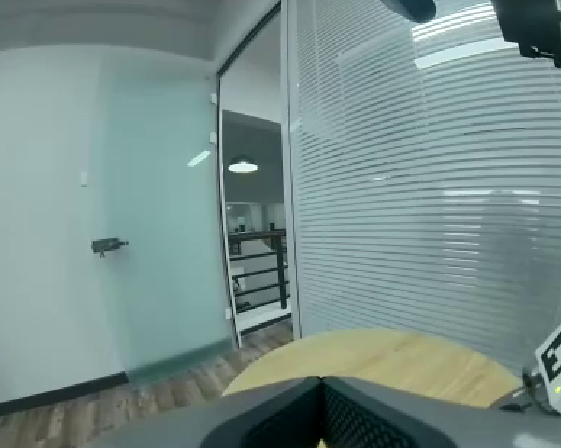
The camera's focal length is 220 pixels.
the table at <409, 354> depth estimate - 0.397 m
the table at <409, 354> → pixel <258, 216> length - 1.897 m
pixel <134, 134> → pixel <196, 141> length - 0.426 m
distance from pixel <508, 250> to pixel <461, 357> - 0.287 m
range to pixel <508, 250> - 0.357 m
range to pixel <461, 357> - 0.347 m
